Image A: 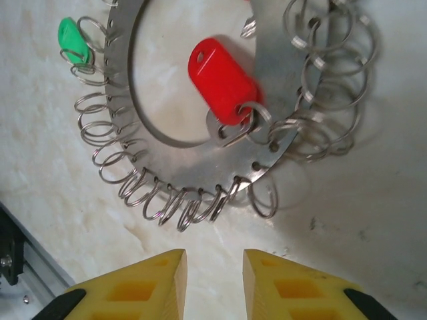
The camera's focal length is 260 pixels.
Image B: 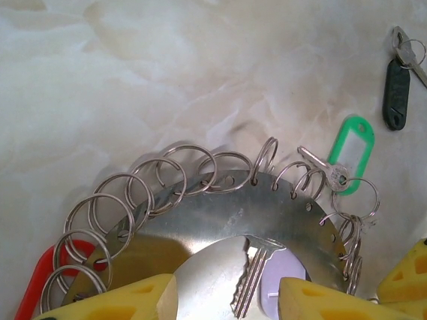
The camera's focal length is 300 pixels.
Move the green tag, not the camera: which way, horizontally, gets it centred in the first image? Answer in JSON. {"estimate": "right"}
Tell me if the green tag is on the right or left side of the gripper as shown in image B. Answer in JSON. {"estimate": "right"}
